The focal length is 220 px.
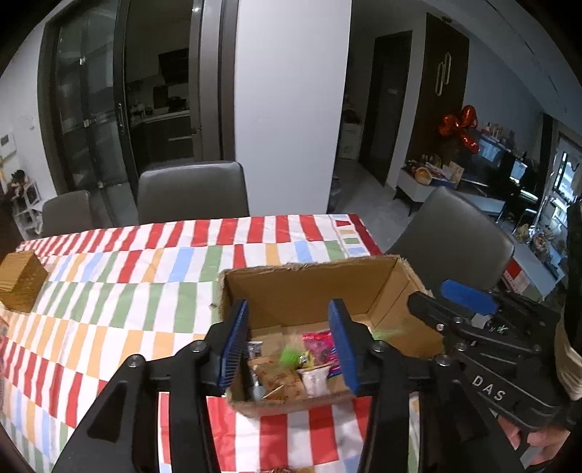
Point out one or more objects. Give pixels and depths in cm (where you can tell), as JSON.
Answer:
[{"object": "woven brown box", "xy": [22, 287]}, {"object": "open cardboard box", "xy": [309, 287], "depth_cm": 28.2}, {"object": "blurred green lollipop", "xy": [289, 356], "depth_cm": 28.2}]

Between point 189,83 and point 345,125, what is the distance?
252.5 centimetres

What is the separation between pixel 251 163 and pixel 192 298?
104.0 cm

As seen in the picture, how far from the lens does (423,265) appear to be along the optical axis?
67.3cm

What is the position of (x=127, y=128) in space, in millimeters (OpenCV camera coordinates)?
(-1029, -765, 1006)

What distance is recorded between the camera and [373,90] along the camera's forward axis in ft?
8.083

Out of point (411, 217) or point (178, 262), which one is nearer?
point (178, 262)

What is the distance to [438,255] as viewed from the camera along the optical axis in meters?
0.618

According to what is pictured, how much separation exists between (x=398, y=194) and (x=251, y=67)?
2.078 metres

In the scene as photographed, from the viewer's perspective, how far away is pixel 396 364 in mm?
65

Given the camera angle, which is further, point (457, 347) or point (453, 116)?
point (453, 116)

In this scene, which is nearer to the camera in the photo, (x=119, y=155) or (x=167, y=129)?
(x=119, y=155)

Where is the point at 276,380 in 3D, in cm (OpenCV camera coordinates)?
(-1.5, 17.1, 25.3)

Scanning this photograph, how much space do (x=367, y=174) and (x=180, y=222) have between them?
2.885 meters

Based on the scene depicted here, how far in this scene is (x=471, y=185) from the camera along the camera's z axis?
208.2 cm

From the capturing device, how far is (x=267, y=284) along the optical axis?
0.864 ft

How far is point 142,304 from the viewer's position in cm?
35.8

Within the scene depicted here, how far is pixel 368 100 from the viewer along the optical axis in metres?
2.616
